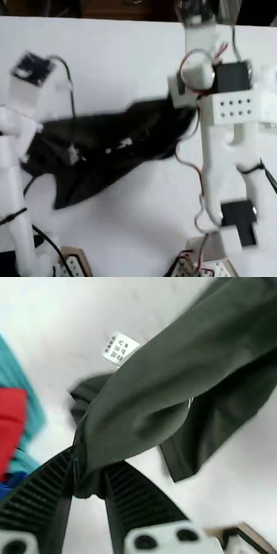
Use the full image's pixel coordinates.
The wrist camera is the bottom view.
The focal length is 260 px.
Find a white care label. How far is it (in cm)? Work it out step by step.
Position in the image: (120, 347)
Opposite edges: (112, 362), (128, 337)
Span in the image = √((128 - 112)² + (362 - 337)²) = 30 px
Physical span ≈ 2.9 cm
Distance = focal length × physical span / span in the image = 260 × 2.9 / 30 = 25.1 cm
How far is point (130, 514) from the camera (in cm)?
8.8
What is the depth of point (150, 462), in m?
0.261
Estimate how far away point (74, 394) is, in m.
0.263
